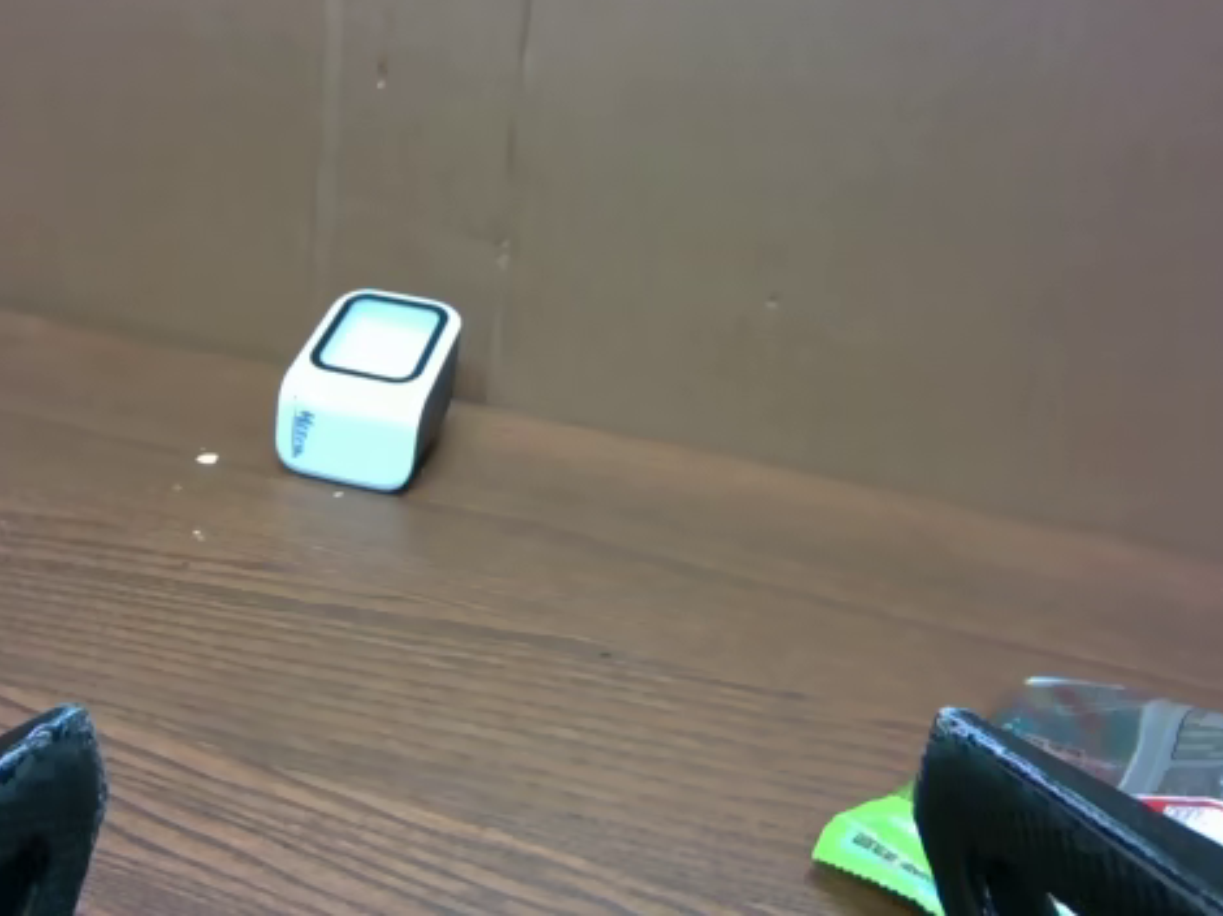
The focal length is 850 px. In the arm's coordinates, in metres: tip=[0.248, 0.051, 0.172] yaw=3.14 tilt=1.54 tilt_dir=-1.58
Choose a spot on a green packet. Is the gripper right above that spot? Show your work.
Green packet: at (878, 839)
Going straight down, the gripper lands: below the image
Offset right in the image ≈ 0.149 m
Offset up in the image ≈ 0.131 m
Image right, in the arm's axes = (cos(yaw), sin(yaw)) = (cos(3.14), sin(3.14)) = (-1.000, 0.002)
Image up, in the arm's axes = (-sin(yaw), cos(yaw)) = (-0.002, -1.000)
Move = offset right × image right + offset up × image up = 0.149 × (-1.000, 0.002) + 0.131 × (-0.002, -1.000) = (-0.149, -0.131) m
New position = tip + move = (0.248, 0.051) + (-0.149, -0.131) = (0.099, -0.080) m
Distance to move = √((-0.149)² + (-0.131)²) = 0.198 m
Lined up (within 0.02 m)? 0.198 ≥ 0.02, so no
